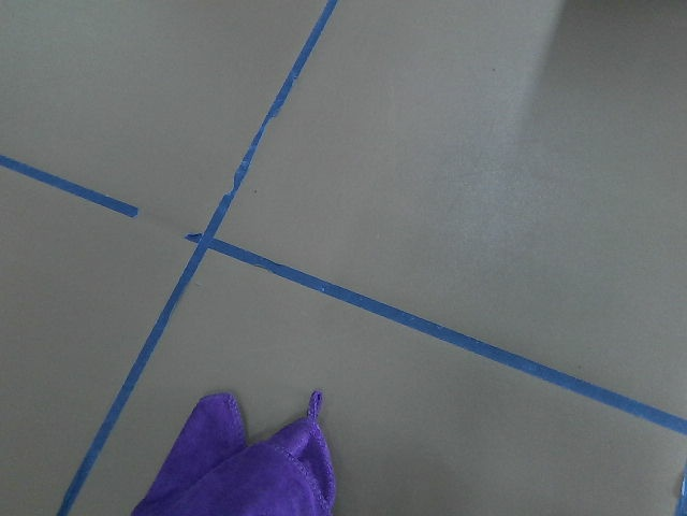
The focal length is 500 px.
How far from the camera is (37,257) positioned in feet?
1.449

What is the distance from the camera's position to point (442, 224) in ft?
1.345

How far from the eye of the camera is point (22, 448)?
0.391 m

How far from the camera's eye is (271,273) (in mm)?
413

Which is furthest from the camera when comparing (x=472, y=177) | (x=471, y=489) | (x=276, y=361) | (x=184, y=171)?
(x=184, y=171)

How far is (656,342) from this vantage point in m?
0.364

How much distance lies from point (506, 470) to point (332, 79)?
36.0cm

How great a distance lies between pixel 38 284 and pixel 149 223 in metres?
0.110

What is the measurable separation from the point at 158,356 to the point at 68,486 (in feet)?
0.378

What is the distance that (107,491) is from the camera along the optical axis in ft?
1.230

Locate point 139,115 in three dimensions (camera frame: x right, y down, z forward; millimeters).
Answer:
(-198, -135, 477)

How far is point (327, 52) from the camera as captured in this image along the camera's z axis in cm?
47.5

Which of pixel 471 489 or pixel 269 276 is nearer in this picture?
pixel 471 489

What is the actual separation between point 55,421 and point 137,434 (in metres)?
0.071

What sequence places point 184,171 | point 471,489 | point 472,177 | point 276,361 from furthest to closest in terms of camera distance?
1. point 184,171
2. point 472,177
3. point 276,361
4. point 471,489

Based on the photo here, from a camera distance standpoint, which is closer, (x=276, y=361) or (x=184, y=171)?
(x=276, y=361)

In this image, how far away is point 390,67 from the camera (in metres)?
0.463

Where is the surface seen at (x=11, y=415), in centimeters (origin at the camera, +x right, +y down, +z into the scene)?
(-27.0, 12.9, 40.0)

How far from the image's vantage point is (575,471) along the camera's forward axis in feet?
1.130

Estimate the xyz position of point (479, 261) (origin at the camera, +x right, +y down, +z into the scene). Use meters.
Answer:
(0.108, 0.004, 0.397)

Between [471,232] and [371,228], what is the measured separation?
8.2cm

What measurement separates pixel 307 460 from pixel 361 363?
8.0cm

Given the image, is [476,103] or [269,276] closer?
[269,276]
